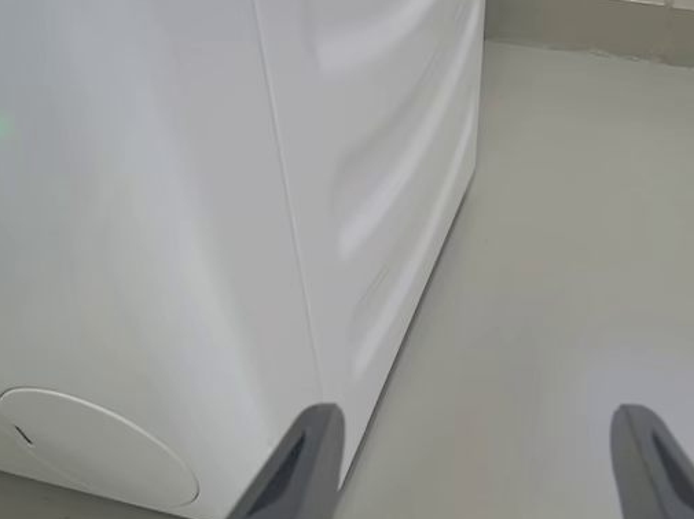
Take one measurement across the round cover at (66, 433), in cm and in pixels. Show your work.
Actual size ≈ 10.6 cm
Edge pixels: (0, 395), (188, 503)
Size in pixels = √((188 - 0)² + (503 - 395)²) = 217 px
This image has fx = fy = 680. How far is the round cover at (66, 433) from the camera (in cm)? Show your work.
Distance = focal length × actual size / size in pixels = 680 × 10.6 / 217 = 33.2 cm
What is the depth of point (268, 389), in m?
0.27
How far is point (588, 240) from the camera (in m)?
0.61
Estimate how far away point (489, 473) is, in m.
0.44
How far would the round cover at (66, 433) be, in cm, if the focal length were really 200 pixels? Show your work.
Distance = focal length × actual size / size in pixels = 200 × 10.6 / 217 = 9.8 cm
